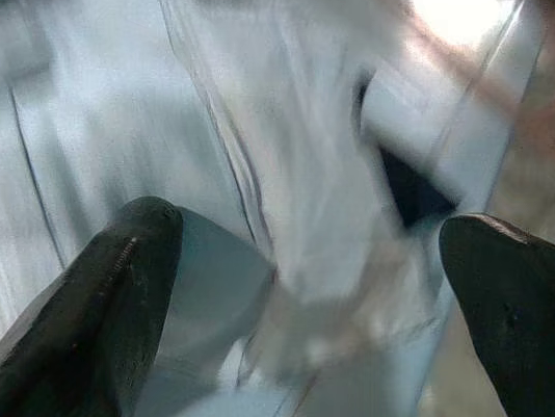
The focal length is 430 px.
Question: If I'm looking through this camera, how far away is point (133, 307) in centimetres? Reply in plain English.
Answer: It's 7.0 cm away.

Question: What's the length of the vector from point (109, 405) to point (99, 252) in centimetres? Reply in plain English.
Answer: roughly 2.4 cm

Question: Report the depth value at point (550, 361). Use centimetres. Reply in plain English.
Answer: Its depth is about 6.6 cm.

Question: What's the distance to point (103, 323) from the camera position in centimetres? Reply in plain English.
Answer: Somewhere near 6.1 cm.

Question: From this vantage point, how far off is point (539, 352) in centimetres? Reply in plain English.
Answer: Point (539, 352) sits about 6.8 cm away.

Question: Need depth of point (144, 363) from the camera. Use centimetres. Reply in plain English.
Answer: I'd say 7.7 cm.

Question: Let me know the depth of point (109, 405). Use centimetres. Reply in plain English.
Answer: 6.5 cm or so.

